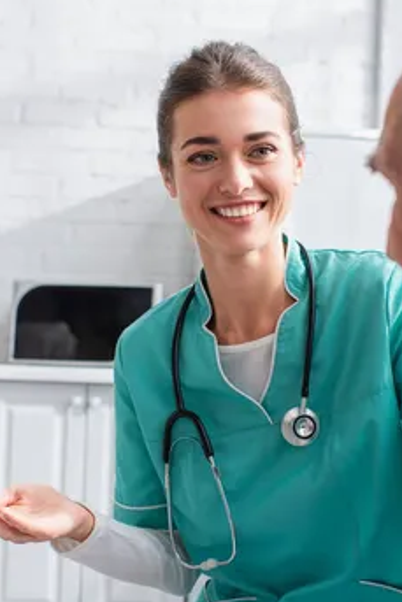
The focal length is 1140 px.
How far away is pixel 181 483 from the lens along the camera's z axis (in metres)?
1.60

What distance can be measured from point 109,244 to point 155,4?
914mm

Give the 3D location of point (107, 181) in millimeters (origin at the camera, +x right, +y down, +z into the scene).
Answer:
(-343, -439, 4246)

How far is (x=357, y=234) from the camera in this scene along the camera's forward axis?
3.52 meters

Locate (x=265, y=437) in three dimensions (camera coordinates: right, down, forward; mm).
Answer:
(88, 186, 1544)

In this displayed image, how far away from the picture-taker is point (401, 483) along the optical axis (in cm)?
152

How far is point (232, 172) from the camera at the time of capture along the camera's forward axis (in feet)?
5.32

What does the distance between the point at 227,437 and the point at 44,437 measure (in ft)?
6.52

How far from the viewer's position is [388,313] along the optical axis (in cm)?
157

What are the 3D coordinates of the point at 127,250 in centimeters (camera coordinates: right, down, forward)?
(-27, -19, 423)

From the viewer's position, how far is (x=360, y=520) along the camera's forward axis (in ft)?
4.89

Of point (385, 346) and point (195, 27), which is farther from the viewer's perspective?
point (195, 27)

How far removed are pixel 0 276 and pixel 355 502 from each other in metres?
2.90

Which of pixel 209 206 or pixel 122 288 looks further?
pixel 122 288

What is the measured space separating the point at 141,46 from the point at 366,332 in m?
2.96

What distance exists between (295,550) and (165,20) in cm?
313

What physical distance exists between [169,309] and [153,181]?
2.58 meters

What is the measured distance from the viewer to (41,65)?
4.29m

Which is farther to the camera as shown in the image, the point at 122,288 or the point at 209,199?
the point at 122,288

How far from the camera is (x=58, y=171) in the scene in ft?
13.9

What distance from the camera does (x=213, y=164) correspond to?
165 cm
